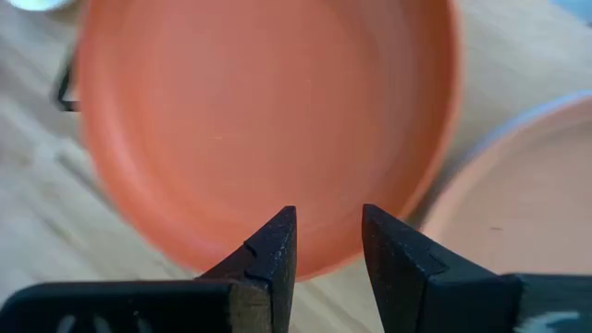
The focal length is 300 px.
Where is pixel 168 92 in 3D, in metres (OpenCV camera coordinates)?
(-0.083, -0.047, 0.186)

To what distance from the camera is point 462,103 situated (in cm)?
15.4

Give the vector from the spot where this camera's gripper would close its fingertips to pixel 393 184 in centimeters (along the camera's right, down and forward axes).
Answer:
(3.3, -1.0, 3.2)

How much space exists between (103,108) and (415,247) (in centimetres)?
18.7

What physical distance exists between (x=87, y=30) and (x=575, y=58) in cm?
24.9

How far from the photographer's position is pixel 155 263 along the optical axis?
412mm

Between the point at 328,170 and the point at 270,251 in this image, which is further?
the point at 328,170

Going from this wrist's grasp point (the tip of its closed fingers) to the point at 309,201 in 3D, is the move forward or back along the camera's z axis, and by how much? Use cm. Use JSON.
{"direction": "forward", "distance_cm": 5.7}

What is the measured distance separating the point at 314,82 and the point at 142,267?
39.2 cm

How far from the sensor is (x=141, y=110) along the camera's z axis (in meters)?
0.185

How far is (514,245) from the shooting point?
14.0 cm

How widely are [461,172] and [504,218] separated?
0.035 m

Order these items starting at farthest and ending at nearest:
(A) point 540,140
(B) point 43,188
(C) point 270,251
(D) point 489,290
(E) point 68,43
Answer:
(B) point 43,188 > (E) point 68,43 > (A) point 540,140 > (C) point 270,251 > (D) point 489,290

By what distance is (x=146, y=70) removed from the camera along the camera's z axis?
0.605 feet

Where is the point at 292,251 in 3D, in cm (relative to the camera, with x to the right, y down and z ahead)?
(-0.2, 2.4, 8.6)

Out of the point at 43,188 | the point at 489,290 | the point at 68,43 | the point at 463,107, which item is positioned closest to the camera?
the point at 489,290

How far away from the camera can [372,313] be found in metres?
0.338

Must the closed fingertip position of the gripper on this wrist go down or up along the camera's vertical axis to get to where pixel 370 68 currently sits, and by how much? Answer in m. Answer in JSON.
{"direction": "up", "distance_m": 0.068}

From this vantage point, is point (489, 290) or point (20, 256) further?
point (20, 256)

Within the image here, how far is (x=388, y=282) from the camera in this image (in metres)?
0.080

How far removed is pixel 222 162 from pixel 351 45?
0.099 meters

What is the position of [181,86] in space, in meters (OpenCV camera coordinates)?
(-0.074, -0.050, 0.186)

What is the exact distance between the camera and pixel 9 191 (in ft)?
1.554

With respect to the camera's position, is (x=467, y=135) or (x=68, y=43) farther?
(x=68, y=43)

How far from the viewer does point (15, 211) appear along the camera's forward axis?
0.475m

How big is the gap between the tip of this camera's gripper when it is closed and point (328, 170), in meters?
0.057

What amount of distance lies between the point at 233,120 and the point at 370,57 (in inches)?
3.38
